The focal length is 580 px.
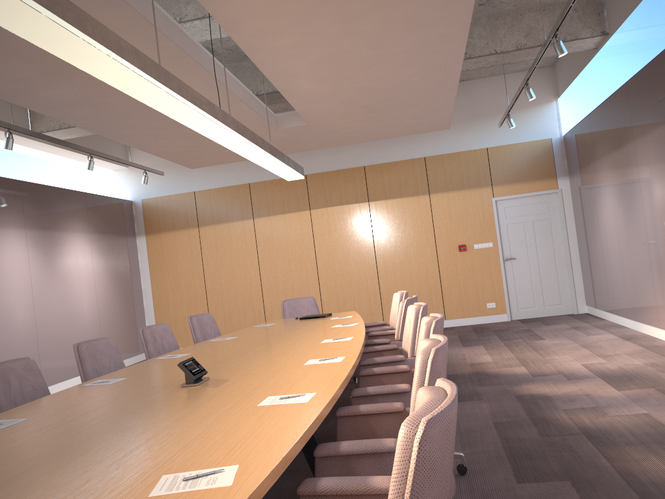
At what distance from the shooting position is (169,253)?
10981mm

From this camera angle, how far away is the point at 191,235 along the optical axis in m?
10.9

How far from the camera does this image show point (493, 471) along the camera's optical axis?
11.2ft

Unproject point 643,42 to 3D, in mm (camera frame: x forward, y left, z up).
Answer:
(6149, -3318, 2209)

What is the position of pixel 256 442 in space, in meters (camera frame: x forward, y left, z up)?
(1.98, 0.26, -0.66)

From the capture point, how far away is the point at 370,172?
1039 cm

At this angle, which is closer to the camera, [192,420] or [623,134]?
[192,420]

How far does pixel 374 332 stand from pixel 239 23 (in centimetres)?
307

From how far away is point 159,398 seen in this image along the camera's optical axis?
2.97 m

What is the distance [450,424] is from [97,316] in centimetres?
910

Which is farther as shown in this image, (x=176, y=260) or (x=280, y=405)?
(x=176, y=260)

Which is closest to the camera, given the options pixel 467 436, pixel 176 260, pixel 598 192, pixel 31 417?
pixel 31 417

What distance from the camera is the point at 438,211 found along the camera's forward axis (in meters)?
10.2

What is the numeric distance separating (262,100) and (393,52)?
3487 millimetres

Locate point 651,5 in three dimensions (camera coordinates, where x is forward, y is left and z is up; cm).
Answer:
(585, -324, 248)

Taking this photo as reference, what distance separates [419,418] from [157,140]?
6.35m

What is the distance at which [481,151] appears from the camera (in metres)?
10.1

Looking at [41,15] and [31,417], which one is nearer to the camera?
[41,15]

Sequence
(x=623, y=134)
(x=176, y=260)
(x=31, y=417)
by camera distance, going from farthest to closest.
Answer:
(x=176, y=260) > (x=623, y=134) > (x=31, y=417)

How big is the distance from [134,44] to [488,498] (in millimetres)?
3787

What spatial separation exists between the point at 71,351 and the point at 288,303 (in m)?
3.64

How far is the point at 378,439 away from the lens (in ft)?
7.39

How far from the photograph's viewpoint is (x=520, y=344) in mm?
7528
